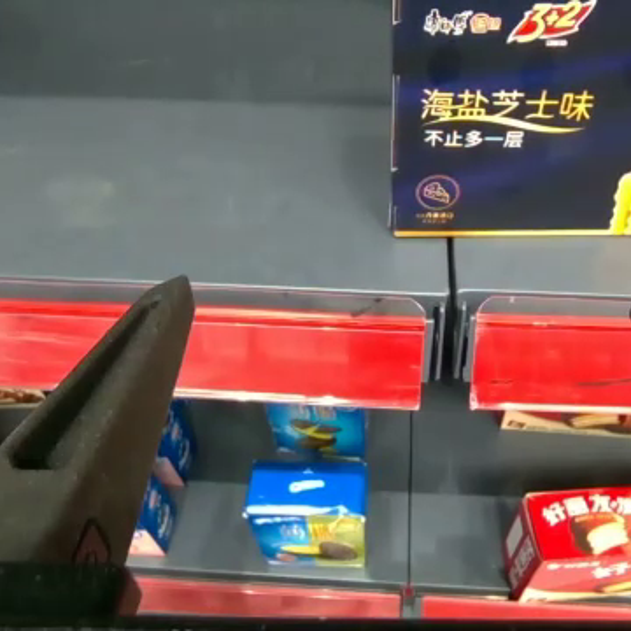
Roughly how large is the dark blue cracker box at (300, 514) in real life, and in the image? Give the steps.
Physical size ≈ 9.6 cm
Edges: (244, 514), (365, 514)
Size in the image = 365 − 244 = 121 px
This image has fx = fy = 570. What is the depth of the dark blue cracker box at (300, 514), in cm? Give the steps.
Distance = focal length × physical size ÷ size in the image = 570 × 9.6 ÷ 121 = 45.2 cm
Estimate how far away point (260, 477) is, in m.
0.465
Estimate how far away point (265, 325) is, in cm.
21.9
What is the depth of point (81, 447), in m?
0.078
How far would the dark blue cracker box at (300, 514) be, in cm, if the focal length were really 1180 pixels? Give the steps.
Distance = focal length × physical size ÷ size in the image = 1180 × 9.6 ÷ 121 = 93.6 cm
